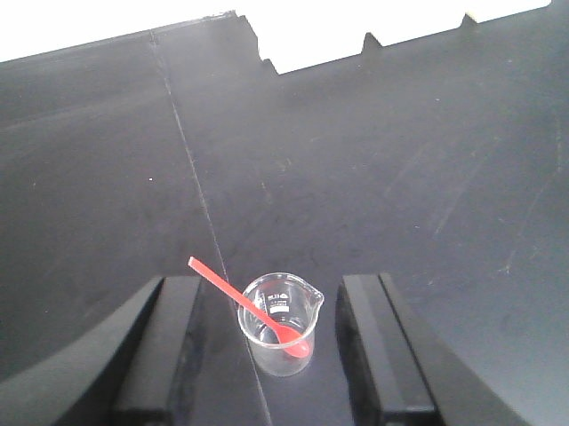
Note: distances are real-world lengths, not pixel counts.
the spot at pixel (506, 108) / the spot at pixel (92, 51) distance ... 608 millimeters
the spot at pixel (247, 290) / the spot at pixel (529, 276) distance ... 260 millimeters
the spot at pixel (485, 335) / the spot at pixel (156, 142) distance ... 415 millimeters
